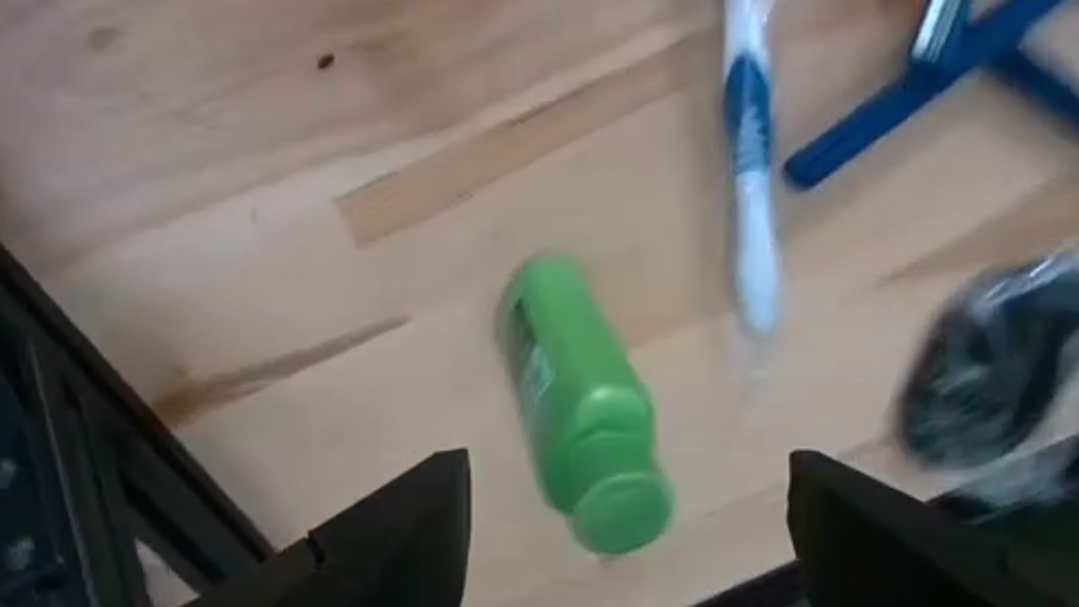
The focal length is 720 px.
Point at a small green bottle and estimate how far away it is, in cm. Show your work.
Location: (587, 407)
Endpoints: (525, 421), (644, 388)
Size in pixels = sqrt((644 - 525)**2 + (421 - 388)**2) = 123 px
Actual size ~ 3.0 cm
Distance from the camera = focal length * actual size / size in pixels = 720 * 3.0 / 123 = 17.6 cm
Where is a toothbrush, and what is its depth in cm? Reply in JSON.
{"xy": [743, 18], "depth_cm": 19.4}
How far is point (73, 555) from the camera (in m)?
0.168
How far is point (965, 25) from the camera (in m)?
0.203
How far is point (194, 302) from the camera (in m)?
0.210
